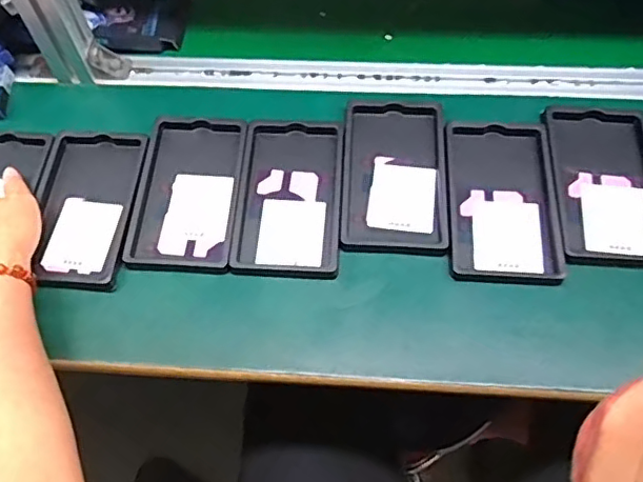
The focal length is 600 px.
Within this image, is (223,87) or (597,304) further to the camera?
(223,87)

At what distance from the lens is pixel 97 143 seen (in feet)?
1.883

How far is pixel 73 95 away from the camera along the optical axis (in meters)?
0.631

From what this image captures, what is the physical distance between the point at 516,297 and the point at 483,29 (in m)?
0.406

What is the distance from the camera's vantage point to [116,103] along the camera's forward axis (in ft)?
2.064

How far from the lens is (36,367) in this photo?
1.390ft

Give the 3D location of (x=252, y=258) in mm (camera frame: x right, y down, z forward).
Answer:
(-60, 15, 516)

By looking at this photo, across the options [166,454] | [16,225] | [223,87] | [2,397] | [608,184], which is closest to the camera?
[2,397]

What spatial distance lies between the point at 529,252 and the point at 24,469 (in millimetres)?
414

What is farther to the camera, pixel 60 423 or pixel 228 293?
pixel 228 293

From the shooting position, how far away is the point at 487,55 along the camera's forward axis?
64.1 cm

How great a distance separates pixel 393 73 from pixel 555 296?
279 mm

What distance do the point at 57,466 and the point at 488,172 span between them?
1.390 ft

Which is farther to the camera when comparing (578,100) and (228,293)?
(578,100)

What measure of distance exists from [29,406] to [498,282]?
369 millimetres

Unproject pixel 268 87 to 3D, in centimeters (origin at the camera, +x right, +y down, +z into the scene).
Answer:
(-5.5, -15.8, 61.8)

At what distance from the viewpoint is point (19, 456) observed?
363 millimetres

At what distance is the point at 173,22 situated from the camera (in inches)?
25.46

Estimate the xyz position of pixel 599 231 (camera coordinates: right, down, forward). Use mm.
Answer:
(241, -9, 533)

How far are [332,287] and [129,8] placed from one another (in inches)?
15.20

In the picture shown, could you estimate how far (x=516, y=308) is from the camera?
50.2 cm

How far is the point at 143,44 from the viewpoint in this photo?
631 millimetres

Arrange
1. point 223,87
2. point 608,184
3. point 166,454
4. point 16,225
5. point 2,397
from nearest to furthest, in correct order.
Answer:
point 2,397 → point 16,225 → point 608,184 → point 223,87 → point 166,454
